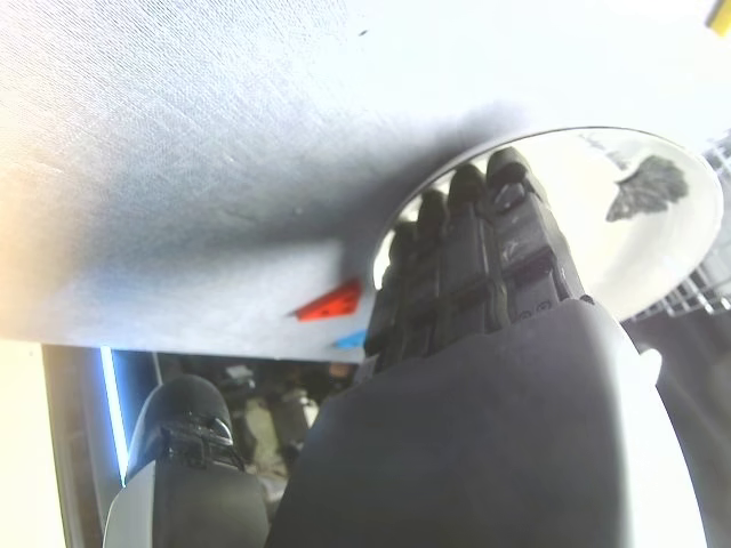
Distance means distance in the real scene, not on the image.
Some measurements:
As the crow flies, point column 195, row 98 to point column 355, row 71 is 2 inches.
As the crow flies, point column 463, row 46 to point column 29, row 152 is 5 inches.
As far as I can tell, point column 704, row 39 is 6 inches from the camera.
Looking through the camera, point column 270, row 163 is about 5 inches away.
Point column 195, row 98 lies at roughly 4 inches from the camera.
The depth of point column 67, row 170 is 4 inches.
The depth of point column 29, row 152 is 4 inches.
